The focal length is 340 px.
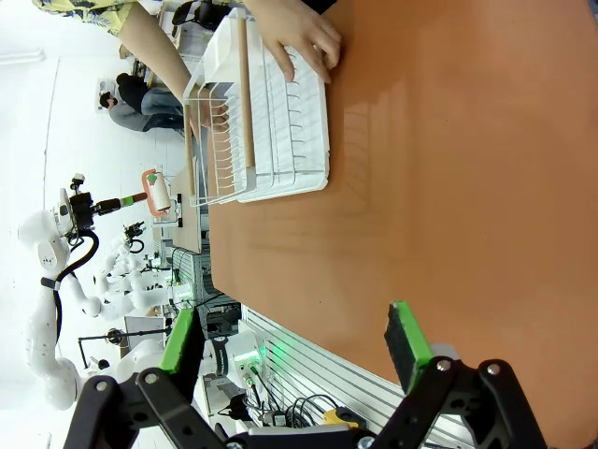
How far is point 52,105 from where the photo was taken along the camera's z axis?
265.9 centimetres

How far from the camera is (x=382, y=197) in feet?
1.492

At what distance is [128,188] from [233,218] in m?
2.484

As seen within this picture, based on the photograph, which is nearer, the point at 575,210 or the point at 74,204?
the point at 575,210

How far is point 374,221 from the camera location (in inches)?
18.56

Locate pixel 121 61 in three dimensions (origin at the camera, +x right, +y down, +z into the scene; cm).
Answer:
(-192.8, -184.1, 299.5)

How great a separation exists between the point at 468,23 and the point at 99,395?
1.443ft

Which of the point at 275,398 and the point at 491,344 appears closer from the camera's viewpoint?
the point at 491,344

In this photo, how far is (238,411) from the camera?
3.489 ft

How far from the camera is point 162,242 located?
2562 millimetres

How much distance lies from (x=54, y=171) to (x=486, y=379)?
11.981 feet

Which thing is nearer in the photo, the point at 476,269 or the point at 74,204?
the point at 476,269

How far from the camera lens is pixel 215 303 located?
2080 millimetres

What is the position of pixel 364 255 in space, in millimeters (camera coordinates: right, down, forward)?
(96, 36, 493)

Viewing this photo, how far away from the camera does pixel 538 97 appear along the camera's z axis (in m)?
0.242

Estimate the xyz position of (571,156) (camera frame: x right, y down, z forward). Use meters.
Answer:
(0.236, -0.065, 0.221)

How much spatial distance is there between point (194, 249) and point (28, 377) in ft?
8.805

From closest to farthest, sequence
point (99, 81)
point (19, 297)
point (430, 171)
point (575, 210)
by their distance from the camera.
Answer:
1. point (575, 210)
2. point (430, 171)
3. point (19, 297)
4. point (99, 81)

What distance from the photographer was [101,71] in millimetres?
2899

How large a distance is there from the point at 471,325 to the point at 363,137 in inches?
11.92

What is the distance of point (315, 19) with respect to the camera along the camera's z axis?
456mm

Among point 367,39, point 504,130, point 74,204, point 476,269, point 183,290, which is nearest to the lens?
point 504,130

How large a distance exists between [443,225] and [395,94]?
0.190 meters
